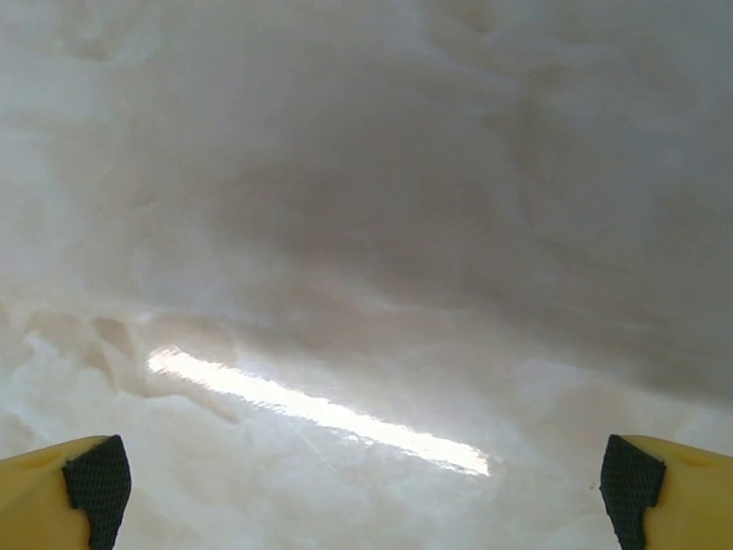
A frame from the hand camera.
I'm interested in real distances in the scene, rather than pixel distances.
distance from the point at <350, 271> to the point at <171, 455> is roughly 7.4 cm
The picture puts the point at <319, 313> at a depth of 11.8 cm.
The point at <658, 525> and the point at <342, 321> differ in depth, and the closer of them is the point at <658, 525>.
Measured from the camera, the point at <77, 237> is 12.4 cm away.
